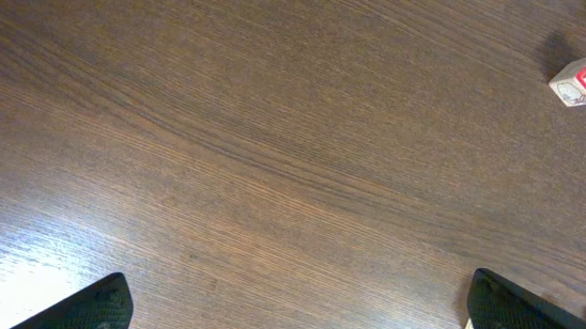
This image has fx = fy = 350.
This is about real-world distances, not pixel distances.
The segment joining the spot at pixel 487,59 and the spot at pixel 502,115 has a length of 0.054 metres.
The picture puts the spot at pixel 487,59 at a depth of 0.311 metres.
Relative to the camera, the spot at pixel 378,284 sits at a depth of 0.318 metres.
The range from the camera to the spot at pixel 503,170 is 0.314 metres.
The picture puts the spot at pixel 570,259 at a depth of 0.317 metres.
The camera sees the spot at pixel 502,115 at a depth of 0.313 metres.
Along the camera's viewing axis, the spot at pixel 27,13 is 0.310 metres out.
